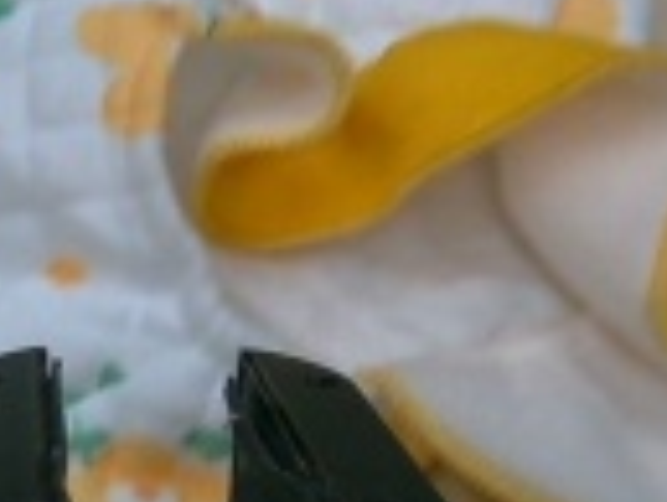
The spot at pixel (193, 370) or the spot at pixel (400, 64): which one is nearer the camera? the spot at pixel (193, 370)
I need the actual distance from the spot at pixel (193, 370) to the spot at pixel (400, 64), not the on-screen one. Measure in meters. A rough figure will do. about 0.06m
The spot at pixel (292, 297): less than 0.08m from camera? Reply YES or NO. NO
